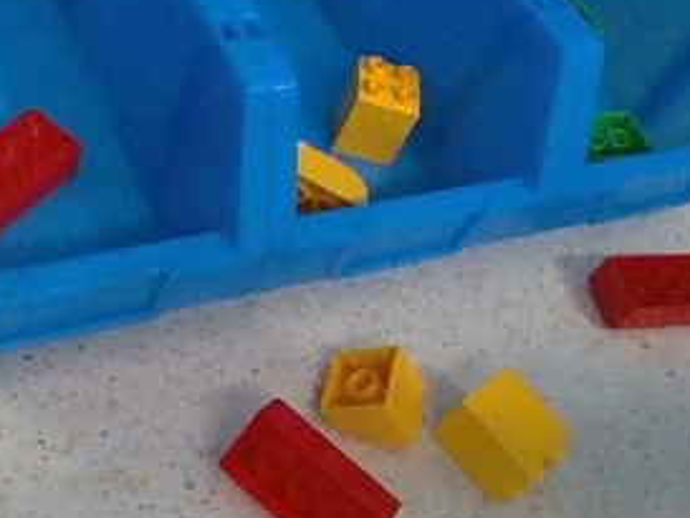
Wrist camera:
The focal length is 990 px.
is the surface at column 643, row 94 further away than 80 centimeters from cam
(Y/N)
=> N
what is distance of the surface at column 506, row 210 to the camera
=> 46.0 centimeters
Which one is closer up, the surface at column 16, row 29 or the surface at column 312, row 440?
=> The surface at column 312, row 440
